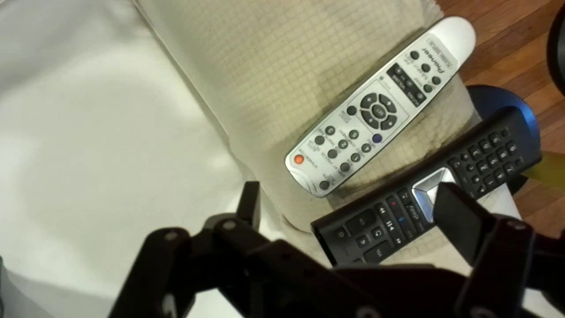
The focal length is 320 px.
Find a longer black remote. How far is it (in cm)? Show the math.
Pixel: (367, 229)
Opposite edges: (326, 254), (529, 131)
Span in the image = sqrt((529 - 326)**2 + (254 - 131)**2) = 237 px
True span ~ 19.1 cm
Depth = focal length * true span / span in the image = 320 * 19.1 / 237 = 25.8 cm
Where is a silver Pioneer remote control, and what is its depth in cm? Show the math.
Pixel: (354, 133)
Opposite edges: (297, 181), (473, 28)
Span in the image = sqrt((473 - 297)**2 + (181 - 28)**2) = 233 px
True span ~ 17.2 cm
Depth = focal length * true span / span in the image = 320 * 17.2 / 233 = 23.6 cm
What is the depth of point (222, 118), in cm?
39.1
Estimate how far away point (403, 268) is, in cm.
9.7
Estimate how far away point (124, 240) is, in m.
0.472
